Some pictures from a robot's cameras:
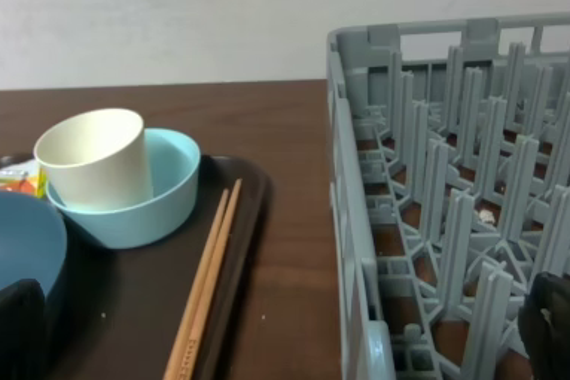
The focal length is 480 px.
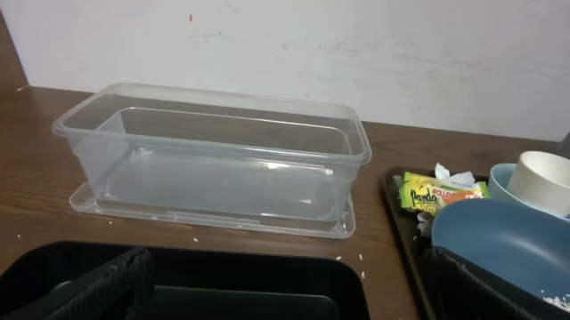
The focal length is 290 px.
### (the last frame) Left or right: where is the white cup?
right

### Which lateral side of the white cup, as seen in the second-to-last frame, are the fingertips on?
right

